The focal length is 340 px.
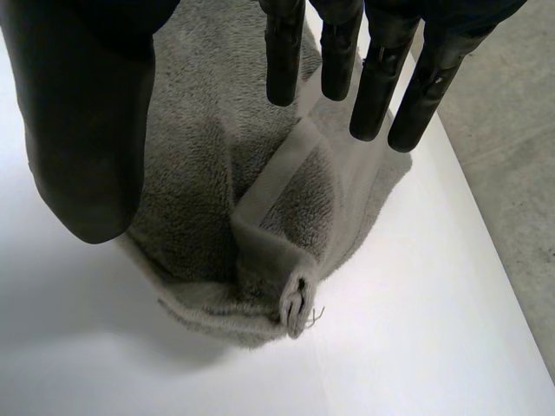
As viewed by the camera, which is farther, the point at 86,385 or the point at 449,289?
the point at 449,289

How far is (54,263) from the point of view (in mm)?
155

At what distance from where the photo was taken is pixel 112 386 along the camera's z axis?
14.8cm

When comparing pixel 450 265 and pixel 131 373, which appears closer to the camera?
pixel 131 373

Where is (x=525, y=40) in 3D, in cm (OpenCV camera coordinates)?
(46.8, -30.7, 63.0)

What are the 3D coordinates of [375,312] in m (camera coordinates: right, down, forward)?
(0.081, 0.086, 0.273)

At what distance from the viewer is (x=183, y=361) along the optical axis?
0.17 meters

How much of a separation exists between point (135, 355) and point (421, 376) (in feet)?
0.78

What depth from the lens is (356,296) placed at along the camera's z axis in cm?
26.6

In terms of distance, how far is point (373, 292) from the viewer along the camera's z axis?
0.28m

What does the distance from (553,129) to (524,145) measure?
4.7 centimetres

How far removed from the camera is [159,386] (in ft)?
0.52

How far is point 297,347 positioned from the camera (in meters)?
0.21

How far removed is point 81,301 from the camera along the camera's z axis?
0.507 ft

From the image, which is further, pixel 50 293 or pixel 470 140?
pixel 470 140

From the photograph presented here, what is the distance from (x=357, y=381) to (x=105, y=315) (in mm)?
168

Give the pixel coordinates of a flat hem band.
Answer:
[270,185]

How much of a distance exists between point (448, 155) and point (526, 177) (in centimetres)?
13.4
